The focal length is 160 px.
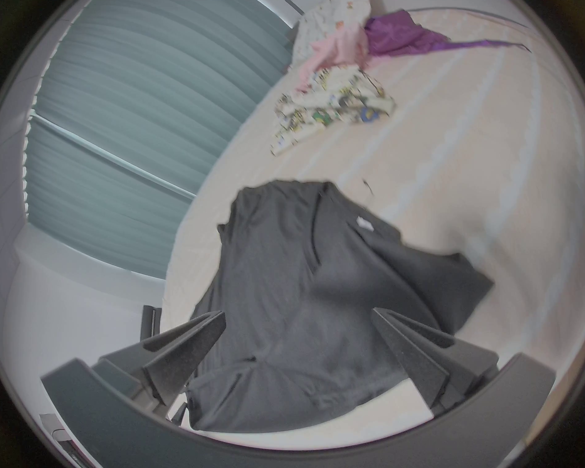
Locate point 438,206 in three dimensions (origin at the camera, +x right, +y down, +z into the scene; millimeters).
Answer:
(123, -23, 105)

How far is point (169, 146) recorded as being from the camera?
3.522ft

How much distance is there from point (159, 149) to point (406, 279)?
5.741 ft

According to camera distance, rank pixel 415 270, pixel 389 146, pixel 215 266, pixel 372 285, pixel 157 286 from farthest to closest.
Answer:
pixel 157 286
pixel 215 266
pixel 389 146
pixel 372 285
pixel 415 270

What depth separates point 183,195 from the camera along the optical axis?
141.6 cm

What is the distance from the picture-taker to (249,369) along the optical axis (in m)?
0.173

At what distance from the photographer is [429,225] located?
0.349ft

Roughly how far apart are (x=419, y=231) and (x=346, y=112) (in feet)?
0.664

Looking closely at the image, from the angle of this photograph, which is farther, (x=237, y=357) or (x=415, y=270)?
(x=237, y=357)

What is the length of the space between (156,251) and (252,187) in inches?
86.34

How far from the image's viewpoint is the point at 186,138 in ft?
3.605

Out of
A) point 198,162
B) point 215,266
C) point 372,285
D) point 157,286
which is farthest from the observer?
point 157,286

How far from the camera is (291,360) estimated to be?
0.468ft

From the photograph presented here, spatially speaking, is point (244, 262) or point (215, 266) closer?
point (244, 262)

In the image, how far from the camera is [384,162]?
0.154 m

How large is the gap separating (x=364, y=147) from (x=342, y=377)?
251 mm

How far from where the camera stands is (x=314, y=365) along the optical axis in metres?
0.125

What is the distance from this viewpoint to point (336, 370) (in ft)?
0.362

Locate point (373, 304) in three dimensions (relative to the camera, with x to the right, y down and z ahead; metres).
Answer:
(0.067, 0.058, 0.116)

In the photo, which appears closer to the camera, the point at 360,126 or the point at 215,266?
the point at 360,126

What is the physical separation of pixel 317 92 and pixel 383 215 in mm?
246

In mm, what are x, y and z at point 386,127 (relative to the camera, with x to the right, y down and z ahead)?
(122, -136, 164)

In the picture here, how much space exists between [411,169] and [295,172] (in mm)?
178
